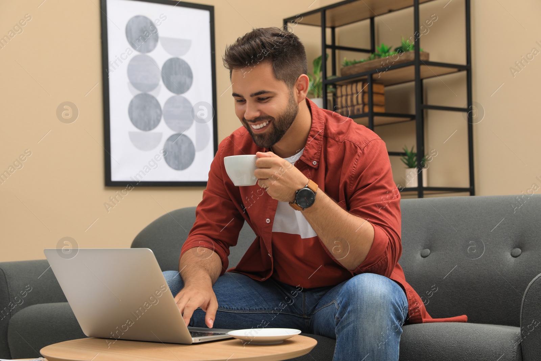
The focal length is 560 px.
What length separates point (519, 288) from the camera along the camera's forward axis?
5.30 feet

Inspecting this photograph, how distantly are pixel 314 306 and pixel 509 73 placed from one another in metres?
1.91

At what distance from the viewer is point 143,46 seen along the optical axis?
11.0ft

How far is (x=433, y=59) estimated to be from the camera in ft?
10.5

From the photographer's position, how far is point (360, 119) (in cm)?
342

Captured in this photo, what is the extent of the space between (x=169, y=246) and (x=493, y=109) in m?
1.81

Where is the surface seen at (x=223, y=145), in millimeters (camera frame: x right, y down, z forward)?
(-146, -109, 1744)

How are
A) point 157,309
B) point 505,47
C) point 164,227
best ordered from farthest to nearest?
point 505,47 → point 164,227 → point 157,309

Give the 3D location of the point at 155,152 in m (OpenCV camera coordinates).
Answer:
(-0.68, -0.17, 3.32)

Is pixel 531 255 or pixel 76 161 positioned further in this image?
pixel 76 161

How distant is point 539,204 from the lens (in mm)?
1700

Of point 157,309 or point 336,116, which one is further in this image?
point 336,116

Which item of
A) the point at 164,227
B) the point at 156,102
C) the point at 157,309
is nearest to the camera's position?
the point at 157,309

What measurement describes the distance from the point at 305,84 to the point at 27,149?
1.93m

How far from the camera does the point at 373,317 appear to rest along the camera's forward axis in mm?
1151

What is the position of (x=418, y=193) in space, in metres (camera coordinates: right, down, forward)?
(0.80, 0.07, 3.00)

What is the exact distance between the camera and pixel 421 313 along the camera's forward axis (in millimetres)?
1441

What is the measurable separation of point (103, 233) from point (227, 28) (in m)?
1.52

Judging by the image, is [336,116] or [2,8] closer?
[336,116]

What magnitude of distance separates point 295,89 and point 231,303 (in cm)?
63

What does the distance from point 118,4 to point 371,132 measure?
7.38 feet

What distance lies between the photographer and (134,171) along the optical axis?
10.7 feet

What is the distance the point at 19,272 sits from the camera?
1921mm
